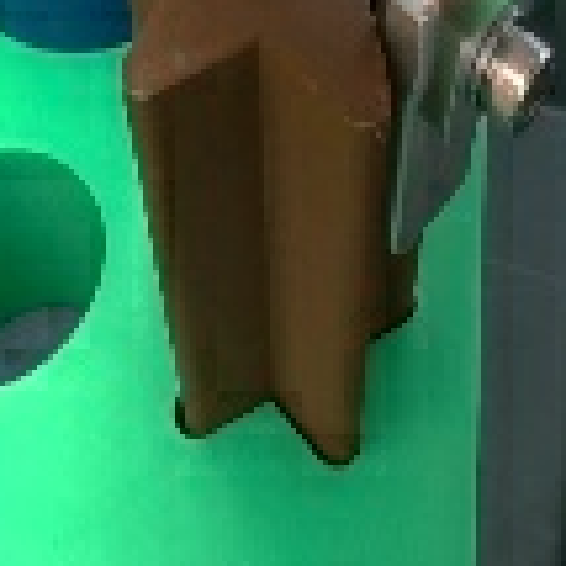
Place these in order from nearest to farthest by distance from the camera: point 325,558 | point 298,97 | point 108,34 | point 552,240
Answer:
point 298,97 → point 325,558 → point 108,34 → point 552,240

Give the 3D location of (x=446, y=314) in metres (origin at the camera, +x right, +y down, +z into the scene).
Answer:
(0.037, 0.005, 0.186)

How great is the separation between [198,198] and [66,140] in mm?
94

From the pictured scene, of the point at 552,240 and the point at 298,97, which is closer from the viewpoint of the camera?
the point at 298,97

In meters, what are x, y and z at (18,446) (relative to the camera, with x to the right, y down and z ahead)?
(-0.058, 0.027, 0.181)

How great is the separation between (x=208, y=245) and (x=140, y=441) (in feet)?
0.163

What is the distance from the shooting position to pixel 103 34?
0.764 feet

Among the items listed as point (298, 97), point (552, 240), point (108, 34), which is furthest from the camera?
point (552, 240)

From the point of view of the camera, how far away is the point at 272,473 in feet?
0.583

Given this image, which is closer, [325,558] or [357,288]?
[357,288]

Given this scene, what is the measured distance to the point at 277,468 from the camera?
0.586 feet

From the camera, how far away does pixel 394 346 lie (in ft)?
0.605

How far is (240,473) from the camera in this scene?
178 mm

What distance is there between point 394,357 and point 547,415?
0.241ft

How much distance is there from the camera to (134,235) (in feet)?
0.685

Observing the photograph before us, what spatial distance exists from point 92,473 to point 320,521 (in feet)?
0.162

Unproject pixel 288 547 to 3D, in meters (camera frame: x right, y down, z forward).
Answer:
(0.001, 0.041, 0.170)

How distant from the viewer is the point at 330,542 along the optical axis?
0.171 metres

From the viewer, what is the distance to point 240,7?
5.21 inches

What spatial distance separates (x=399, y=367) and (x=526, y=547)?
0.210 feet

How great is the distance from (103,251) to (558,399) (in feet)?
0.432

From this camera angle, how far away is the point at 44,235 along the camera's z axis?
0.236 m

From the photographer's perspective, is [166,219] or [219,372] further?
[219,372]
